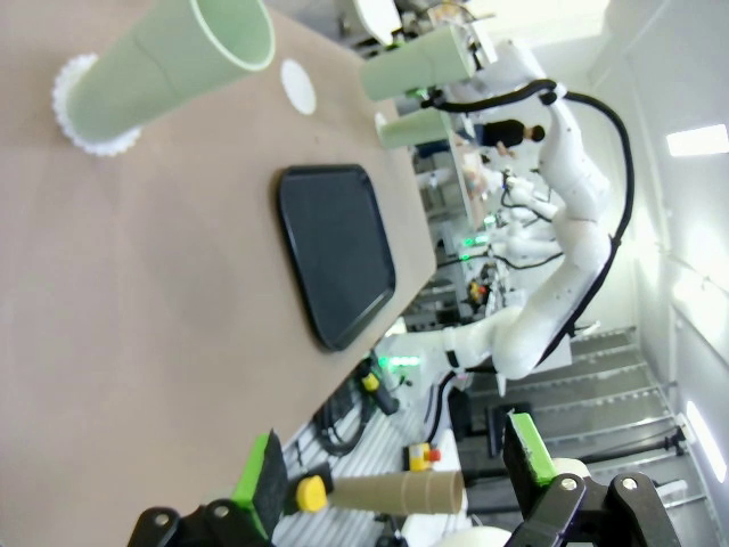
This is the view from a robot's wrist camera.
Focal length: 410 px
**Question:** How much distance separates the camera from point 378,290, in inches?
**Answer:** From where the picture was taken, point 378,290 is about 29.8 in away.

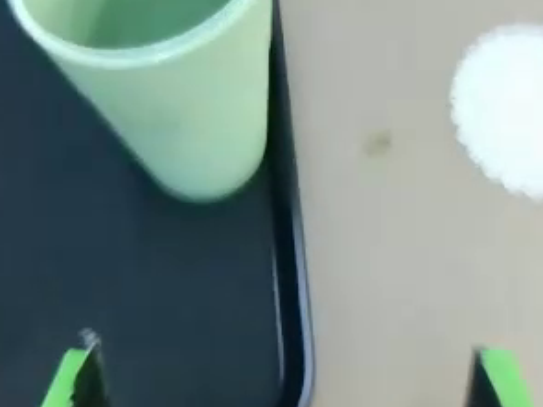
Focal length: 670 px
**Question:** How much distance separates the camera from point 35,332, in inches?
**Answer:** From where the picture was taken, point 35,332 is about 12.6 in away.

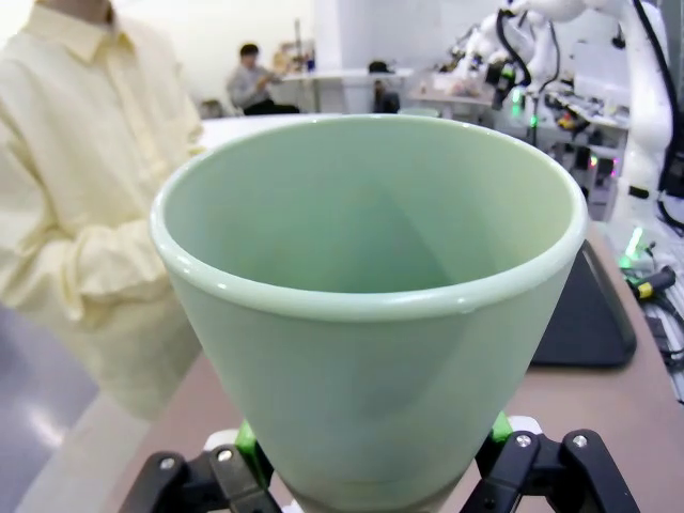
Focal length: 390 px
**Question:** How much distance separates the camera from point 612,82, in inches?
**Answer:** From where the picture was taken, point 612,82 is about 66.2 in away.

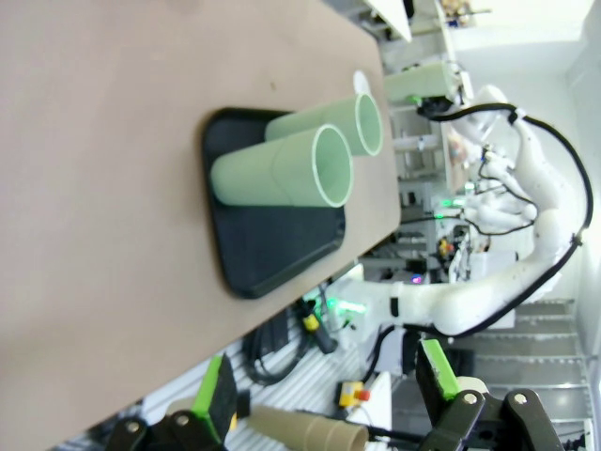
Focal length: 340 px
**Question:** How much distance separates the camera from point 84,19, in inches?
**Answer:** From where the picture was taken, point 84,19 is about 10.1 in away.

